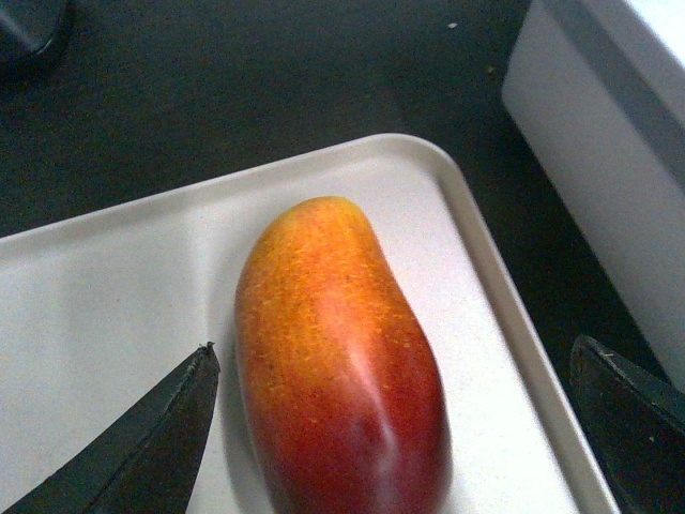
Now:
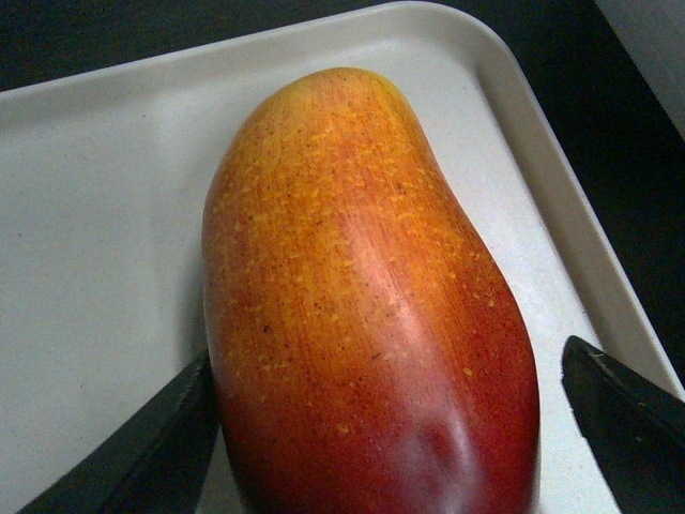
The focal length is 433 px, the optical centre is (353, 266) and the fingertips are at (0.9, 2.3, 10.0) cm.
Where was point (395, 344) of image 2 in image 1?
[341, 371]
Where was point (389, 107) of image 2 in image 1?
[345, 225]
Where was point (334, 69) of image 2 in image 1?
[314, 199]
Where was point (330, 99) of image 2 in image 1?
[307, 225]
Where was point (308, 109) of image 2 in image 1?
[294, 233]
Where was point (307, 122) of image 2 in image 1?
[293, 242]
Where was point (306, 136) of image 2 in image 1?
[292, 251]
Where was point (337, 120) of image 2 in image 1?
[311, 239]
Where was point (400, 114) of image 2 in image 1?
[354, 228]
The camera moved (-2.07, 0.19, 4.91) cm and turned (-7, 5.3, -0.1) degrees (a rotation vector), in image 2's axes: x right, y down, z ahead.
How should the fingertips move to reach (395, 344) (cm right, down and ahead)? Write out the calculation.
Same point in image 1: (341, 371)
Lens distortion: small
Corrected for the turn = (341, 371) rotated by (7, -5.3, 0.1) degrees = (301, 317)
Parallax in x = 301 − 395 = -94 px
Pixels from centre = 301 − 353 = -52 px
Depth = (focal length × move right − pixels from centre × move ahead) / parallax = (433 × (-2.07) − (-52) × 4.91) / (-94) = (-896.31 − (-255.32)) / (-94) = -640.99 / (-94) = 6.8 cm
Right of the camera = (x − centre x) × depth / focal length = (395 − 353) × 6.8 / 433 = 0.7 cm
Down from the camera = (y − centre y) × depth / focal length = (344 − 266) × 6.8 / 433 = 1.2 cm
From the fingertips = (right, down, depth) − fingertips = (0.7, 1.2, 6.8) − (0.9, 2.3, 10.0) = (-0.2, -1.1, -3.2) cm
Between the fingers? no
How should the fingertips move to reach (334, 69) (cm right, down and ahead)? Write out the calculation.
Same point in image 1: (314, 199)
Lens distortion: small
Corrected for the turn = (314, 199) rotated by (7, -5.3, 0.1) degrees = (272, 142)
Parallax in y = 142 − 69 = 73 px
Pixels from centre = 142 − 266 = -124 px
Depth = (focal length × move down − pixels from centre × move ahead) / parallax = (433 × 0.19 − (-124) × 4.91) / 73 = (82.27 − (-608.84)) / 73 = 691.11 / 73 = 9.5 cm
Right of the camera = (x − centre x) × depth / focal length = (334 − 353) × 9.5 / 433 = -0.4 cm
Down from the camera = (y − centre y) × depth / focal length = (69 − 266) × 9.5 / 433 = -4.3 cm
From the fingertips = (right, down, depth) − fingertips = (-0.4, -4.3, 9.5) − (0.9, 2.3, 10.0) = (-1.3, -6.6, -0.5) cm
Between the fingers? no
